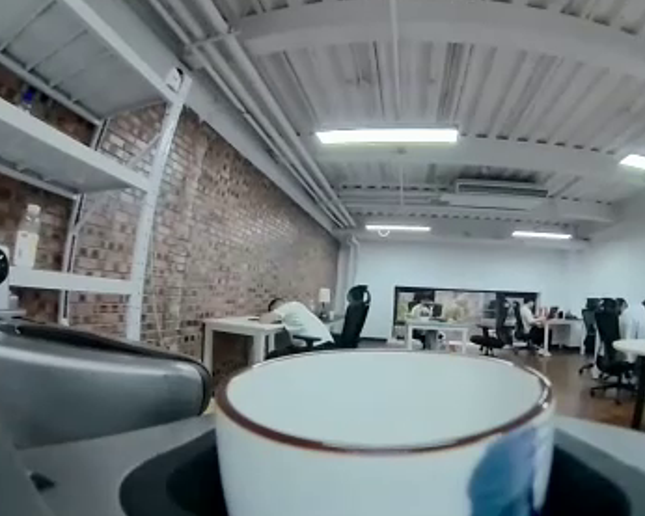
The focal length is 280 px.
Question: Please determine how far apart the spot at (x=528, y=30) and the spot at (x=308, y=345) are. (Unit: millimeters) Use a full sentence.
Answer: A straight line from the spot at (x=528, y=30) to the spot at (x=308, y=345) would be 2663 mm long.

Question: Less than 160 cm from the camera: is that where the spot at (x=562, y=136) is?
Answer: no

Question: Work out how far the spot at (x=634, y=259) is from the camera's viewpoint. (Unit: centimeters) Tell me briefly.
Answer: The spot at (x=634, y=259) is at a depth of 245.1 cm.

